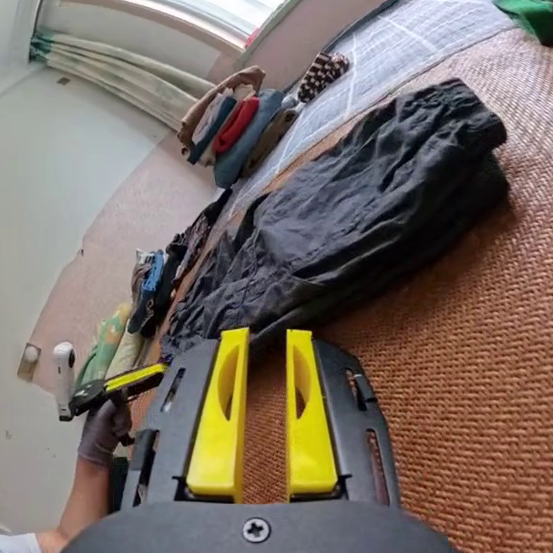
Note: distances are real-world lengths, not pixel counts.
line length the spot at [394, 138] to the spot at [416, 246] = 7.0 inches
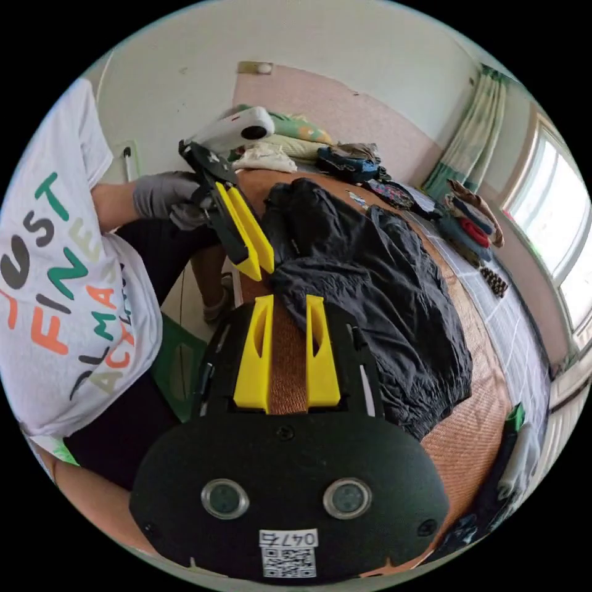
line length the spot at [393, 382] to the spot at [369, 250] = 10.9 inches
